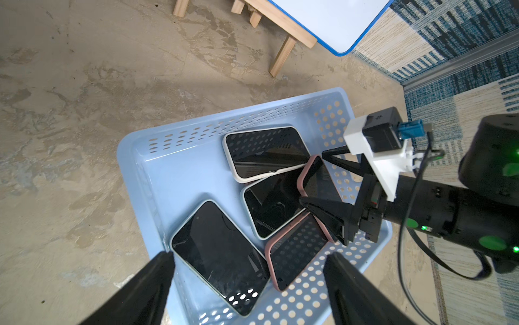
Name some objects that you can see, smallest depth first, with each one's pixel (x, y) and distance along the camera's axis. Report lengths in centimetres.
- light blue plastic basket: [167, 171], 23.0 cm
- wooden stool: [283, 20], 25.5 cm
- white board with blue edge: [338, 25], 27.4 cm

